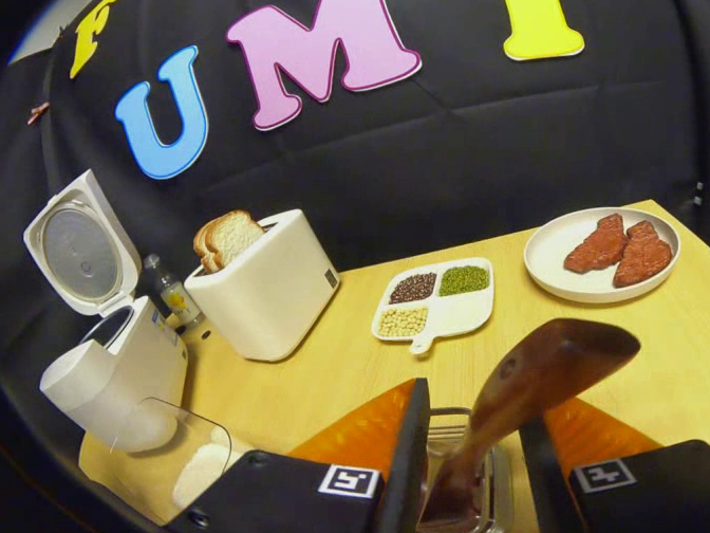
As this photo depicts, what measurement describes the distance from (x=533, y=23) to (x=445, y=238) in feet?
1.644

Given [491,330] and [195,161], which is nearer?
[491,330]

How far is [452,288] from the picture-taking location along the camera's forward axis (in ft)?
1.364

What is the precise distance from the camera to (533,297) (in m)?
0.341

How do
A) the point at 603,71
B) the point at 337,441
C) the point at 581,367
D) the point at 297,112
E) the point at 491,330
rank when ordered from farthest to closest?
the point at 297,112
the point at 603,71
the point at 491,330
the point at 337,441
the point at 581,367

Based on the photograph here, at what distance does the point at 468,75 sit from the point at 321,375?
0.567 m

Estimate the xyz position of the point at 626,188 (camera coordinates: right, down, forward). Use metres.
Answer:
(0.518, -0.167, 0.486)

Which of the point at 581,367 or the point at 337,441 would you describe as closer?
the point at 581,367

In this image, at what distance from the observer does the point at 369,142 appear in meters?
0.585

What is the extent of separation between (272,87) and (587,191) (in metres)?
0.671

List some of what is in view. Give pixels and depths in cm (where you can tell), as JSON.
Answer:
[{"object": "wooden spoon", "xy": [517, 396], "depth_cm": 8.2}, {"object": "wire chopstick holder", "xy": [464, 485]}]

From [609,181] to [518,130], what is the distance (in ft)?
0.722

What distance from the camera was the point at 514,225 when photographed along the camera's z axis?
598 millimetres

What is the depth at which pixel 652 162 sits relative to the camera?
435mm

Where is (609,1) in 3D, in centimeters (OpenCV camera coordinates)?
(39.5, -54.1, 28.5)

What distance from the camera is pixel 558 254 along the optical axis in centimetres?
36.7

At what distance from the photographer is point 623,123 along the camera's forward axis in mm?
416

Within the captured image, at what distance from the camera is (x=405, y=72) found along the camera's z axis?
19.51 inches
